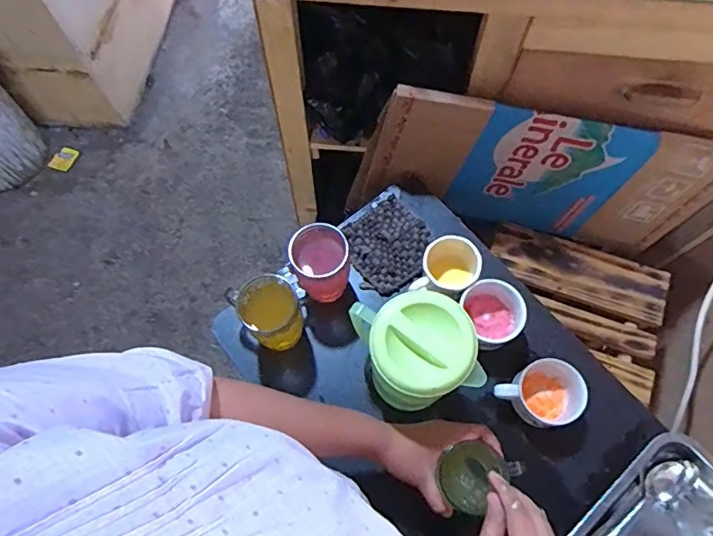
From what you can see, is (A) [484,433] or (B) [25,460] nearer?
(B) [25,460]

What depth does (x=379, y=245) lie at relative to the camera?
782mm

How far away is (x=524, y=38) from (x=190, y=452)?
61.6cm

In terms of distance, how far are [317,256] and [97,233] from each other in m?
1.253

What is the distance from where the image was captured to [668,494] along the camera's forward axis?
2.113ft

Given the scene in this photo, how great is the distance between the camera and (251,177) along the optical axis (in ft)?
5.573

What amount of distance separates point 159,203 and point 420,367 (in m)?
1.384

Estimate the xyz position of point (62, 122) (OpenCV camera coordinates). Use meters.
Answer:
(-0.992, -0.490, 1.760)

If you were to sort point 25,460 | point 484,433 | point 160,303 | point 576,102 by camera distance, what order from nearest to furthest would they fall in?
point 25,460, point 484,433, point 576,102, point 160,303

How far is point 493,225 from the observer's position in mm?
932

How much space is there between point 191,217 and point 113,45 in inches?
22.43

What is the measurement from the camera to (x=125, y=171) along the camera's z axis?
1761 mm

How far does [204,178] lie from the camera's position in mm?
1715

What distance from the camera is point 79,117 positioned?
5.704 ft

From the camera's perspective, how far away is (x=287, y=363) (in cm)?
73.6

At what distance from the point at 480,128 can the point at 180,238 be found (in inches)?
45.53

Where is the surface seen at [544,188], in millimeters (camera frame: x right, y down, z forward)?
(305, -129, 846)

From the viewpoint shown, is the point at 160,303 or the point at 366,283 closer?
the point at 366,283

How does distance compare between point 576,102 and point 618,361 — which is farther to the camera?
point 618,361

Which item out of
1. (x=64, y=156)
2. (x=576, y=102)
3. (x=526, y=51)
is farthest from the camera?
(x=64, y=156)

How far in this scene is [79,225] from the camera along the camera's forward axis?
5.483ft

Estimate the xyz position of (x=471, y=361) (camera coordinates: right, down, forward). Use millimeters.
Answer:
(117, 94, 528)

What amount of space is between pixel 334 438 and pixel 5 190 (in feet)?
5.640
